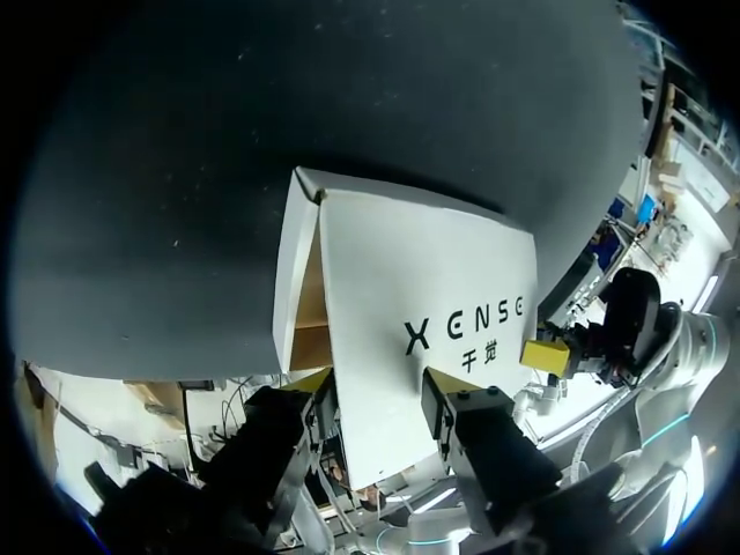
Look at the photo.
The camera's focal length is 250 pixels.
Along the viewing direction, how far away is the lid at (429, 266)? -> 13.3 cm
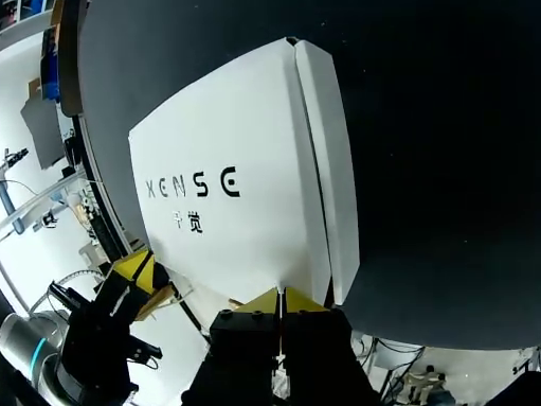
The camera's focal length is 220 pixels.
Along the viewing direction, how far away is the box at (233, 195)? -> 10.3 cm
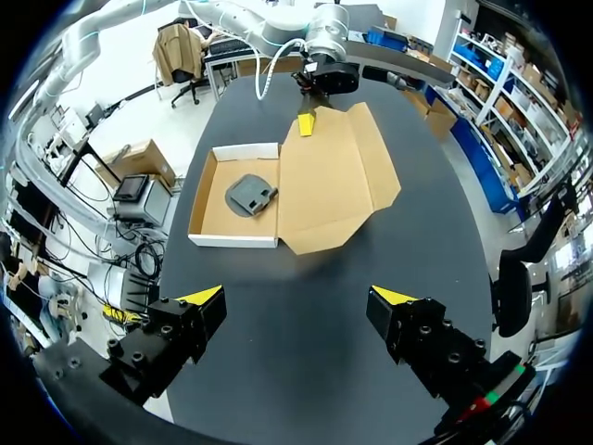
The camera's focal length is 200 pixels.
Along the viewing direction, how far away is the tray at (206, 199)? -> 34.2 cm
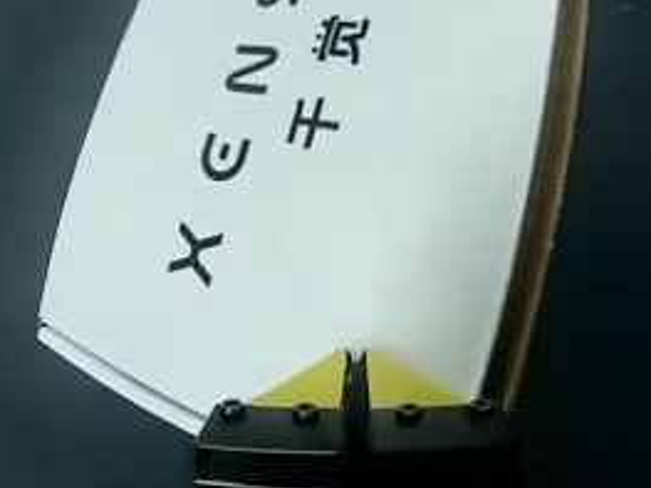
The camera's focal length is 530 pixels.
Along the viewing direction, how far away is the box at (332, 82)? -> 13.0 cm
